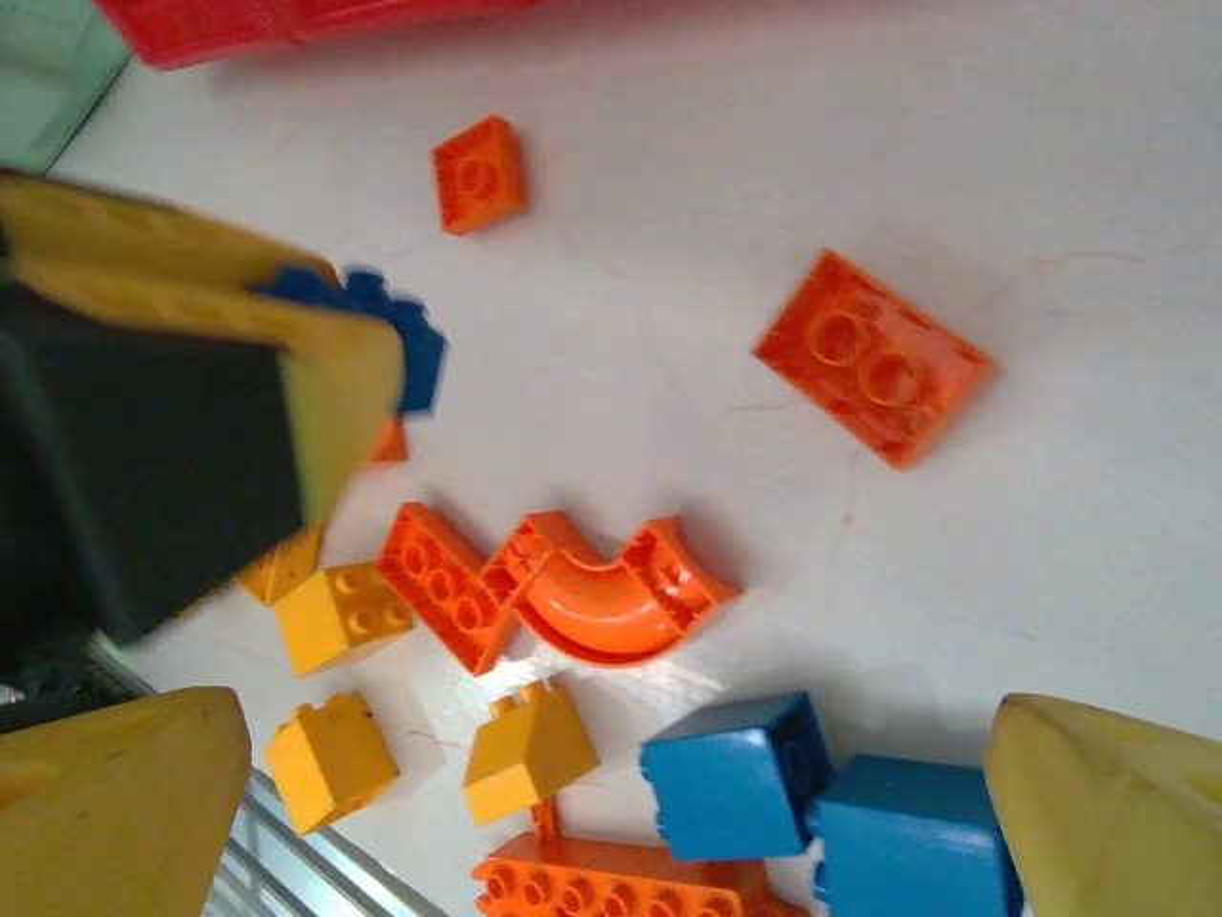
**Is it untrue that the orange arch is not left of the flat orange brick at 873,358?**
yes

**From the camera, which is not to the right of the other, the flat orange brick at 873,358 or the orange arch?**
the orange arch

